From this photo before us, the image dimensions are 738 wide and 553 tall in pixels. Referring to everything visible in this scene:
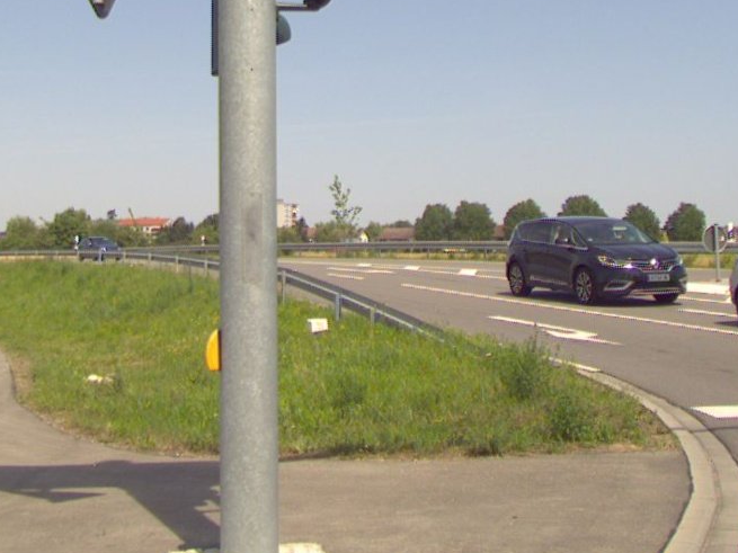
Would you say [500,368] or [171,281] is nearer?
[500,368]

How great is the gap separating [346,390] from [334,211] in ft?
170

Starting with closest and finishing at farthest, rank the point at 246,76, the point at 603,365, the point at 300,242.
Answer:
the point at 246,76 < the point at 603,365 < the point at 300,242

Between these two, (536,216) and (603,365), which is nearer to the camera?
(603,365)

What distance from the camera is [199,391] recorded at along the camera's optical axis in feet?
41.5

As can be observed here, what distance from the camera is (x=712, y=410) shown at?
958cm

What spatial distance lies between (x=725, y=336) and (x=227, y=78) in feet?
39.5

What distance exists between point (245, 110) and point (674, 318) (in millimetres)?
14621

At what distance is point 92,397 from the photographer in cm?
1151

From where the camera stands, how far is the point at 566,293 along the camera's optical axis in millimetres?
24725

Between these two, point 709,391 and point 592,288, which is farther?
point 592,288

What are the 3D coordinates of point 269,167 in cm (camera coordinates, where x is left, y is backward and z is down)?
(46, -513, -48)

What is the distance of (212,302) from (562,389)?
14929 millimetres

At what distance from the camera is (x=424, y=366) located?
1126 cm

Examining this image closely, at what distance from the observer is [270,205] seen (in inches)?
201

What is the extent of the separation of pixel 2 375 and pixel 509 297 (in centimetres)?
1188

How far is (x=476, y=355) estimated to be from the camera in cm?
1264

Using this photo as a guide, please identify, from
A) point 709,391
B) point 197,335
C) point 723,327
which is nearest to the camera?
point 709,391

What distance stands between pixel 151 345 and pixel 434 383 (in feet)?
34.8

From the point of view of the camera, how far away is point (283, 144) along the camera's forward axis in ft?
16.8

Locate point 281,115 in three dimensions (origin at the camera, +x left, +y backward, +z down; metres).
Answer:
(0.41, -5.18, -0.72)

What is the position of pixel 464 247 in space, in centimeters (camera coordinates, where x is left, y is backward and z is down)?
(-388, -4816, -121)

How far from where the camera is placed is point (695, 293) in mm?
24035
